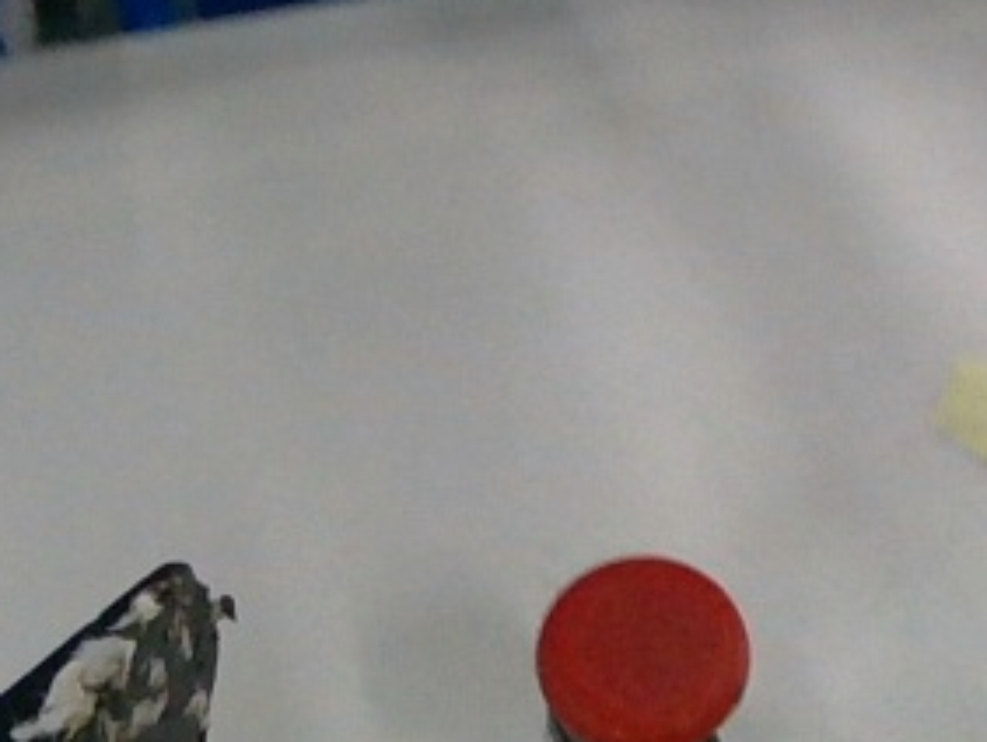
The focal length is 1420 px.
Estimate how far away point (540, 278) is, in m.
0.410
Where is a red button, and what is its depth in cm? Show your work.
Position in the image: (642, 642)
Opposite edges: (537, 659), (747, 659)
Size in the image = 747 − 537 = 210 px
Real size ≈ 3.7 cm
Distance from the camera = focal length × real size ÷ size in the image = 1420 × 3.7 ÷ 210 = 25.0 cm
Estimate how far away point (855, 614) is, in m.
0.338
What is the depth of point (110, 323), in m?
0.389
